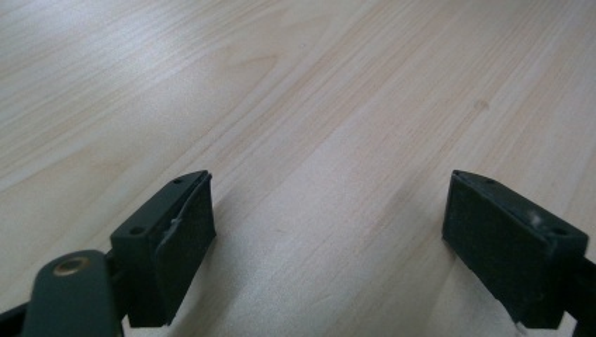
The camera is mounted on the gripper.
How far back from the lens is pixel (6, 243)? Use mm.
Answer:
103 mm.
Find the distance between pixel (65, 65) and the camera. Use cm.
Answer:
14.4 cm.
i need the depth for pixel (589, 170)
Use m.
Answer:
0.117 m.
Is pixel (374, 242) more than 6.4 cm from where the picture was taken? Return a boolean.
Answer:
True
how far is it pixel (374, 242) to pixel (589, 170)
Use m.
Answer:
0.091 m.
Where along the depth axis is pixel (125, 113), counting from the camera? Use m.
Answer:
0.130 m.
